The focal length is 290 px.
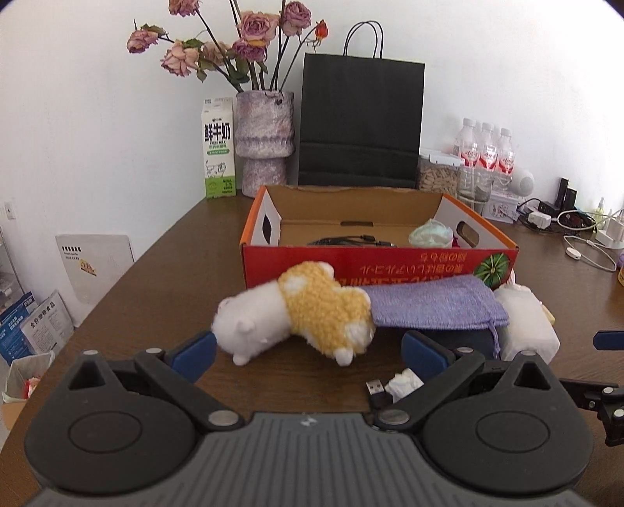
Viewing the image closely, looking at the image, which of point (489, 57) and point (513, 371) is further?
point (489, 57)

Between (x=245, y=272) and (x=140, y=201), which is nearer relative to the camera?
(x=245, y=272)

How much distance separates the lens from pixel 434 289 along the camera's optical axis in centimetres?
26.3

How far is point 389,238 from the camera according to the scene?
1.517 ft

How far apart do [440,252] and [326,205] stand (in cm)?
24.6

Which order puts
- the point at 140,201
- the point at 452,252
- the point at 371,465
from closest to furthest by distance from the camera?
the point at 371,465
the point at 452,252
the point at 140,201

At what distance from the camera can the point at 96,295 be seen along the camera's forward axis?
3.107ft

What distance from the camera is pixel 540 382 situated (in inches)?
2.53

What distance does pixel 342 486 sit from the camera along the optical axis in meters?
0.039

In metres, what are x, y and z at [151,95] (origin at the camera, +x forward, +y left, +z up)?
(0.606, 0.427, 0.447)

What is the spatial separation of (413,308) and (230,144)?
539mm

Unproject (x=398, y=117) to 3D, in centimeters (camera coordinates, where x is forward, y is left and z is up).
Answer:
(52.1, -18.1, 29.2)

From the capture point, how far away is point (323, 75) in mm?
501

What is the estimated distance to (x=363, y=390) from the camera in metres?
0.212

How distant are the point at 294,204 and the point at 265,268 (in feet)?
0.741

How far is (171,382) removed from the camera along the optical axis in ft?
0.235

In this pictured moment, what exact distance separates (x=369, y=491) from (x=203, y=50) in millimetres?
694

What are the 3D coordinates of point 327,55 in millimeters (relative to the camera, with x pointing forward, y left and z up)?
(483, -35, 418)

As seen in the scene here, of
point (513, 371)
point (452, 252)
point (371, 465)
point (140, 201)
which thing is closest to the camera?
point (371, 465)

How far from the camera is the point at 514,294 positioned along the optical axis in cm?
25.5

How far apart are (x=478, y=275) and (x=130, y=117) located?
88.6cm

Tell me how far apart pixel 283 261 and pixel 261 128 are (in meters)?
0.382

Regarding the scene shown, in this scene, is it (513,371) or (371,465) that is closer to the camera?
(371,465)
